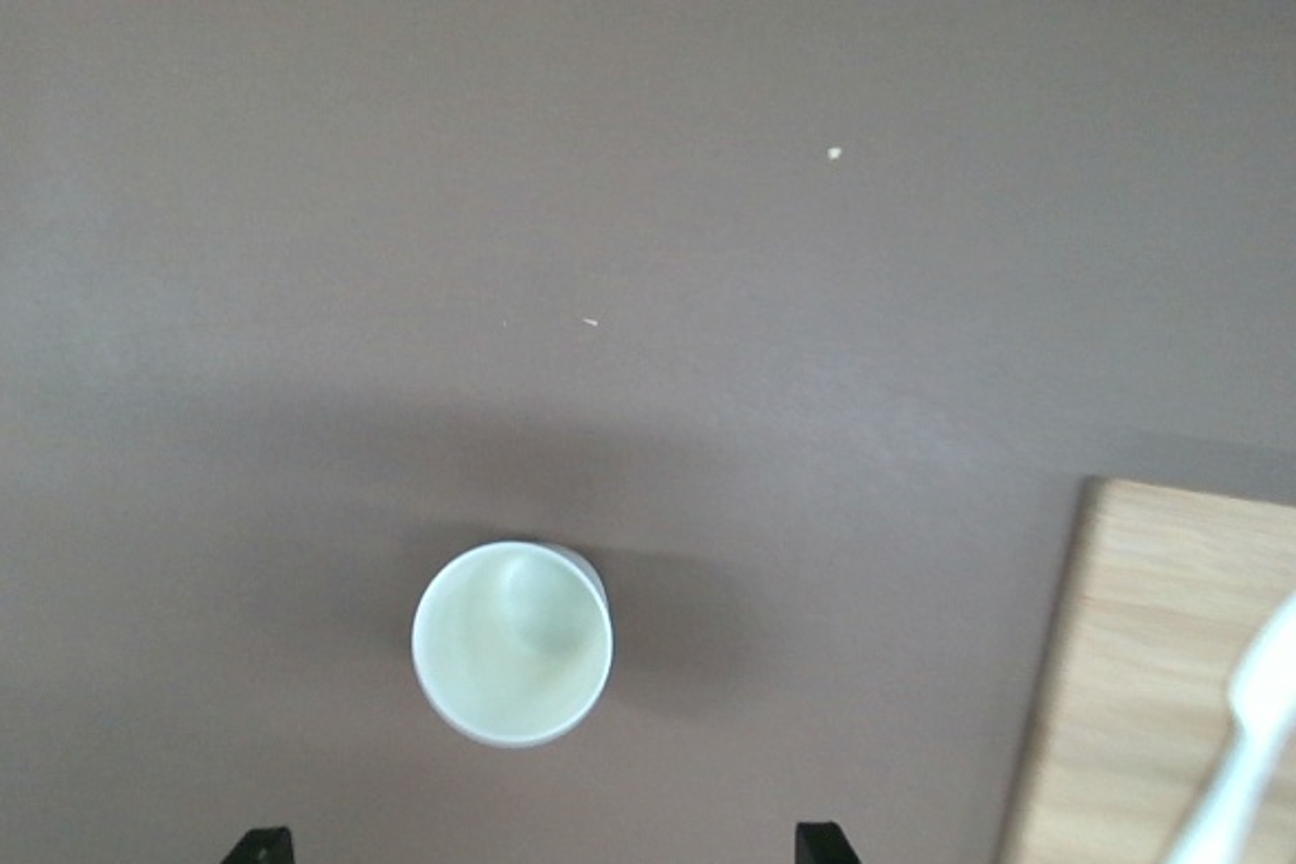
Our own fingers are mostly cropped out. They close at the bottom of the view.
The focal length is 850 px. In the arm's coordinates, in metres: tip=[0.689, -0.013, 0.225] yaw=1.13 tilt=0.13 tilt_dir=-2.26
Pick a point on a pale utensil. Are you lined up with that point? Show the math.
Pale utensil: pixel (1231, 812)
Going straight down, the gripper lands at: (635, 615)
Error right in the image ≈ 0.256 m
Error up in the image ≈ -0.081 m
Image right, in the arm's axes = (cos(yaw), sin(yaw)) = (cos(1.13), sin(1.13)) = (0.427, 0.904)
Image up, in the arm's axes = (-sin(yaw), cos(yaw)) = (-0.904, 0.427)
Move = error right · image right + error up · image up = 0.256 · (0.427, 0.904) + (-0.081) · (-0.904, 0.427) = (0.183, 0.197) m
Target = tip + move = (0.689, -0.013) + (0.183, 0.197) = (0.872, 0.184) m
Distance to move = √(0.183² + 0.197²) = 0.269 m
Lined up (within 0.02 m)? 0.269 ≥ 0.02, so no
